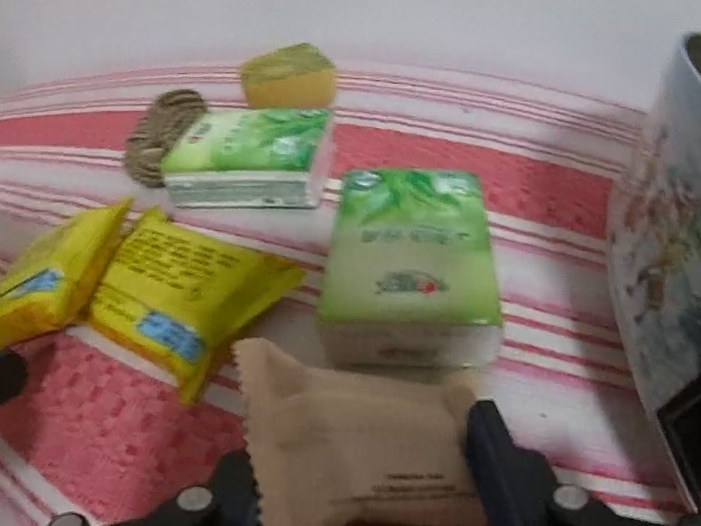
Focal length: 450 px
camera to the green packet @ (x=411, y=286) distance pls
Report lengths in centimeters.
=> 14.0
How wide does the green packet @ (x=411, y=286) measure, in centimeters?
=> 5.5
